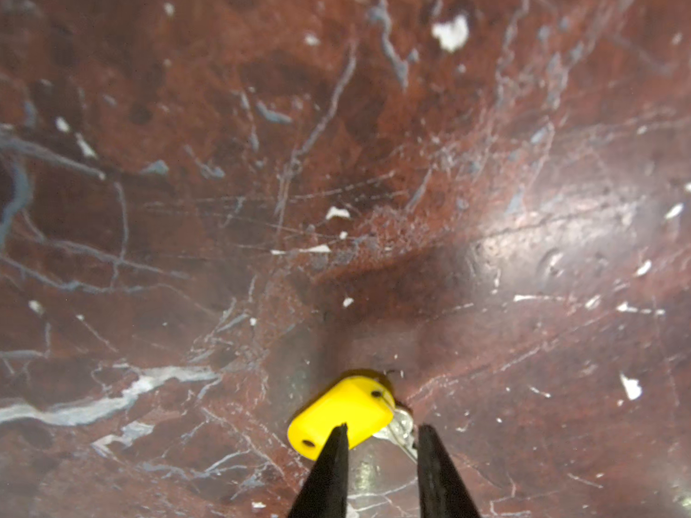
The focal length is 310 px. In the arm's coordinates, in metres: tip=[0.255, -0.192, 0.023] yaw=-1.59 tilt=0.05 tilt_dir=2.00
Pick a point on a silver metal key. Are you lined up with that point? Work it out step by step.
Silver metal key: pixel (398, 432)
Going straight down, the gripper lands at: (382, 406)
Gap right in the picture ≈ 0.006 m
Gap up in the picture ≈ -0.019 m
Picture right, in the arm's axes = (cos(yaw), sin(yaw)) = (cos(-1.59), sin(-1.59)) = (-0.019, -1.000)
Picture up, in the arm's axes = (-sin(yaw), cos(yaw)) = (1.000, -0.019)
Move = gap right · picture right + gap up · picture up = 0.006 · (-0.019, -1.000) + (-0.019) · (1.000, -0.019) = (-0.019, -0.006) m
Goal = tip + move = (0.255, -0.192) + (-0.019, -0.006) = (0.236, -0.198) m
Length of the move = √((-0.019)² + (-0.006)²) = 0.01992 m
Lined up (within 0.02 m)? 0.01992 < 0.02, so yes
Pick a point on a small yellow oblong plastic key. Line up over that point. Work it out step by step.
Small yellow oblong plastic key: pixel (358, 403)
Going straight down, the gripper lands at: (382, 406)
Gap right in the picture ≈ -0.008 m
Gap up in the picture ≈ 0.001 m
Picture right, in the arm's axes = (cos(yaw), sin(yaw)) = (cos(-1.59), sin(-1.59)) = (-0.019, -1.000)
Picture up, in the arm's axes = (-sin(yaw), cos(yaw)) = (1.000, -0.019)
Move = gap right · picture right + gap up · picture up = -0.008 · (-0.019, -1.000) + 0.001 · (1.000, -0.019) = (0.001, 0.008) m
Goal = tip + move = (0.255, -0.192) + (0.001, 0.008) = (0.256, -0.184) m
Length of the move = √(0.001² + 0.008²) = 0.008 m
Lined up to begin with (within 0.02 m)? 0.008 < 0.02, so yes
